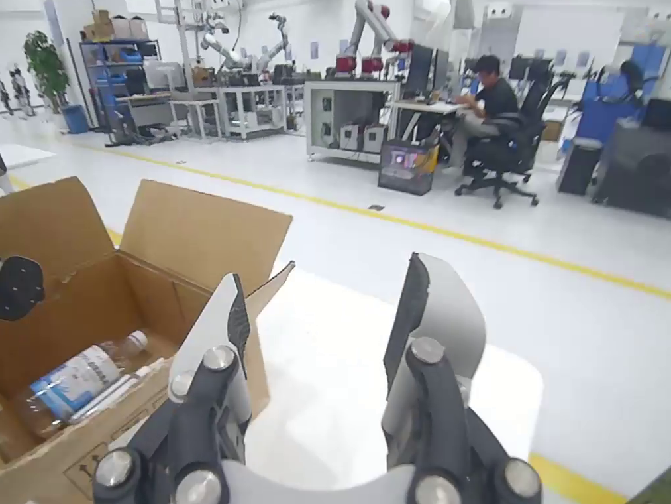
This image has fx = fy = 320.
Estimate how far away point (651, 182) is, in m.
2.453
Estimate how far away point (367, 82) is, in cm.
314.2
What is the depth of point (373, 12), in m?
3.173
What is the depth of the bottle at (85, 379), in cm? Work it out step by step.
Actual size ≈ 5.8 cm
Edge pixels: (69, 360), (97, 394)
Apparent size = √((97 - 69)² + (394 - 360)²) = 44 px
Distance = focal length × actual size / apparent size = 320 × 5.8 / 44 = 42.2 cm
